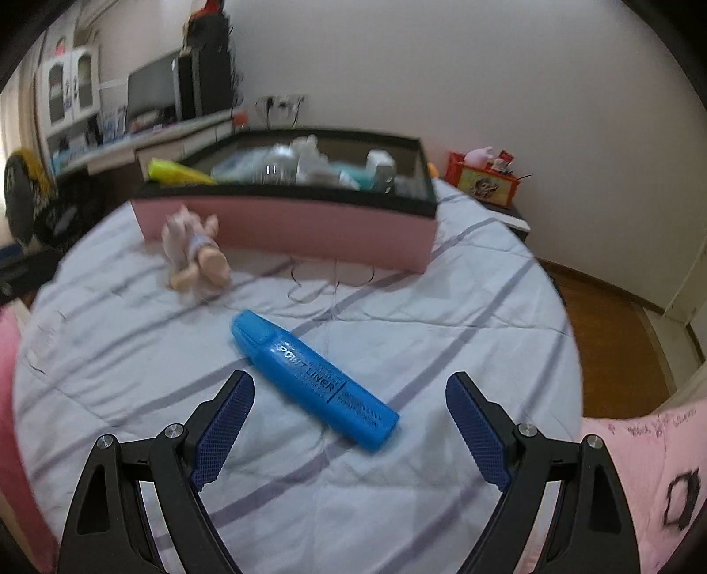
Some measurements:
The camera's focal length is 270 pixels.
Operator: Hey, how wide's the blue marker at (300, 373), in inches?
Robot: Around 1.0 in.
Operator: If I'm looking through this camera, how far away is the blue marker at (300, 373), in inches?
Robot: Around 4.8 in.
